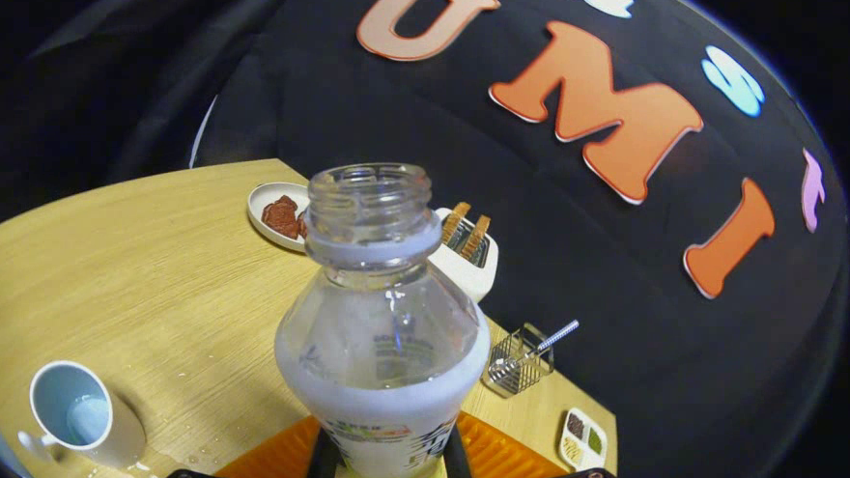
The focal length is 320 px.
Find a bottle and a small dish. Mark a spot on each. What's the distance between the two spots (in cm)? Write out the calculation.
Bottle: at (382, 331), depth ≈ 7.7 cm
Small dish: at (266, 193), depth ≈ 58.3 cm
Offset across the image ≈ 34.1 cm
Depth offset = 58.3 - 7.7 = 50.6 cm
Total distance = √(offset across the image² + depth offset²) = √(34.1² + 50.6²) = 61.0 cm
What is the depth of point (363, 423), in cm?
7.8
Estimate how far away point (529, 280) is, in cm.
57.8
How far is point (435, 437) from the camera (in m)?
0.095
